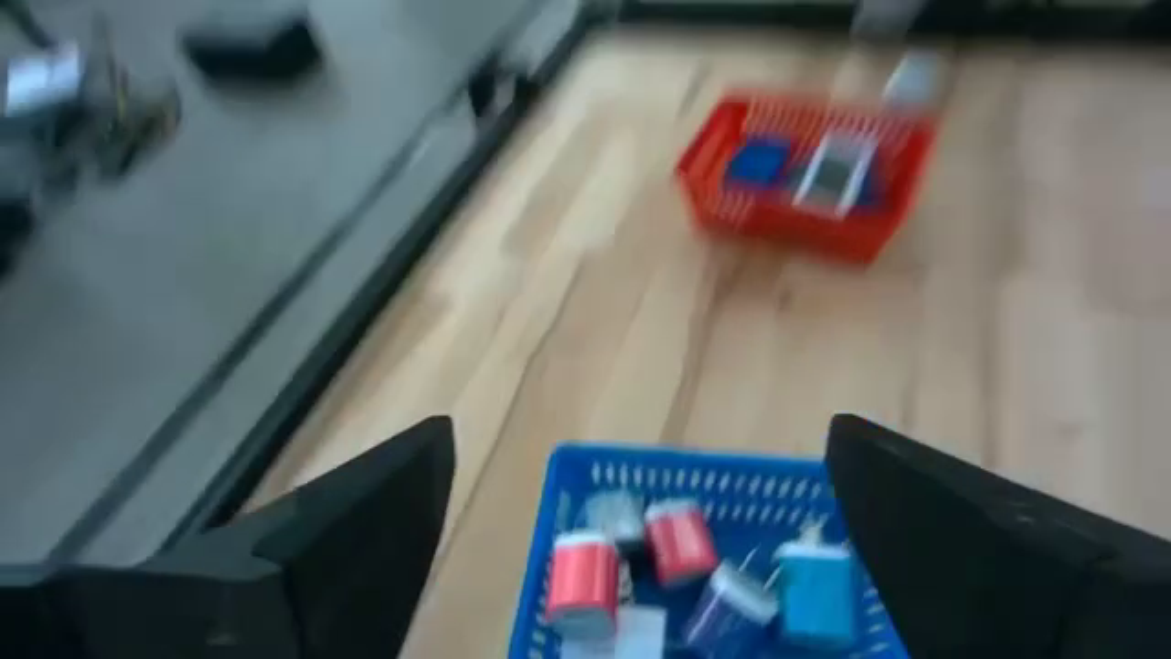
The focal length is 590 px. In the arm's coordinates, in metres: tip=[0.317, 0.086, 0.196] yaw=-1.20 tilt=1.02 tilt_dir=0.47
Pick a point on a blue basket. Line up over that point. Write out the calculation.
Blue basket: at (762, 495)
Where the gripper would land: (687, 653)
Gap right in the picture ≈ 0.043 m
Gap up in the picture ≈ 0.064 m
Picture right, in the arm's axes = (cos(yaw), sin(yaw)) = (cos(-1.20), sin(-1.20)) = (0.362, -0.932)
Picture up, in the arm's axes = (-sin(yaw), cos(yaw)) = (0.932, 0.362)
Move = gap right × picture right + gap up × picture up = 0.043 × (0.362, -0.932) + 0.064 × (0.932, 0.362) = (0.075, -0.017) m
Target = tip + move = (0.317, 0.086) + (0.075, -0.017) = (0.392, 0.069) m
Distance to move = √(0.075² + (-0.017)²) = 0.077 m
Already lined up (within 0.02 m)? 0.077 ≥ 0.02, so no
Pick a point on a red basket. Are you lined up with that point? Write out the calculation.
Red basket: at (738, 211)
Where the gripper would land: (687, 653)
Gap right in the picture ≈ 0.060 m
Gap up in the picture ≈ 0.262 m
Picture right, in the arm's axes = (cos(yaw), sin(yaw)) = (cos(-1.20), sin(-1.20)) = (0.362, -0.932)
Picture up, in the arm's axes = (-sin(yaw), cos(yaw)) = (0.932, 0.362)
Move = gap right × picture right + gap up × picture up = 0.060 × (0.362, -0.932) + 0.262 × (0.932, 0.362) = (0.266, 0.039) m
Target = tip + move = (0.317, 0.086) + (0.266, 0.039) = (0.583, 0.125) m
Distance to move = √(0.266² + 0.039²) = 0.269 m
Lined up (within 0.02 m)? 0.269 ≥ 0.02, so no
